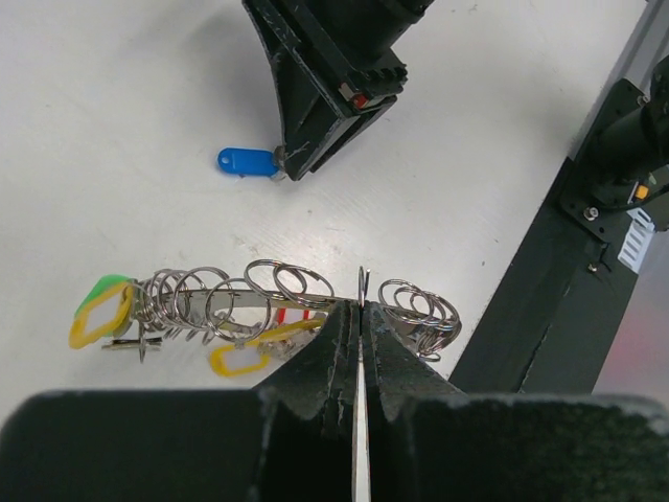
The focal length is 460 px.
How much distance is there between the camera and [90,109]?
35.8 centimetres

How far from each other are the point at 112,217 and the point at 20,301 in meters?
0.081

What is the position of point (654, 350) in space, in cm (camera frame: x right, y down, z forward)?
(31.8, 9.9, 42.4)

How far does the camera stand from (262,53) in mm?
403

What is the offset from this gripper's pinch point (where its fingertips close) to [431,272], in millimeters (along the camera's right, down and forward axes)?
(74, -2, 234)

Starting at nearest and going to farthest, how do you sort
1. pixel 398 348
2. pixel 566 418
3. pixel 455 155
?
pixel 566 418 → pixel 398 348 → pixel 455 155

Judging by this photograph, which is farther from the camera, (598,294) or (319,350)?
(598,294)

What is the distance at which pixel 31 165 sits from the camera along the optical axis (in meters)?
0.338

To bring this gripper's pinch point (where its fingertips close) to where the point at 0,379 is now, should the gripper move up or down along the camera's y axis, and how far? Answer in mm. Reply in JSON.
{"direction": "down", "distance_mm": 62}

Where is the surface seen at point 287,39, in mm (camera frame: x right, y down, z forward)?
(-27, -125, 271)

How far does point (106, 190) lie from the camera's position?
34.7 centimetres

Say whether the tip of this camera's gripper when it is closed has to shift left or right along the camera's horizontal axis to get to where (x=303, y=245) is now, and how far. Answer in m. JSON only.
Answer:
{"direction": "left", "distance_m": 0.033}

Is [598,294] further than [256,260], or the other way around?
[598,294]

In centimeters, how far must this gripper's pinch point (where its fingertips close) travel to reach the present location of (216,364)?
21.5

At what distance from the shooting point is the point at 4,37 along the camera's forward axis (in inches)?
13.92

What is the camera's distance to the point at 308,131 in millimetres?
302

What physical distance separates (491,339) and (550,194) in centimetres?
15.9

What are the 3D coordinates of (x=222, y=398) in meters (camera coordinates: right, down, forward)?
(-0.008, 0.011, 0.034)

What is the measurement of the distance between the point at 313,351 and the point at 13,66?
377mm

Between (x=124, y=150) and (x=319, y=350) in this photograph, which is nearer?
(x=319, y=350)

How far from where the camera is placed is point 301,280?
1.143 feet

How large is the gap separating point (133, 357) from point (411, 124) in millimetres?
294

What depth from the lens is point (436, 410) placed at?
32mm

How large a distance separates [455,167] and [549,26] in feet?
0.716

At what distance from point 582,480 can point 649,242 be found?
0.526 meters

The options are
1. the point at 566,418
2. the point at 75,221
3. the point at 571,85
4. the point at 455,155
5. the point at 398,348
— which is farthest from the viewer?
the point at 571,85

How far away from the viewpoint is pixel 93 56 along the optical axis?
1.201 feet
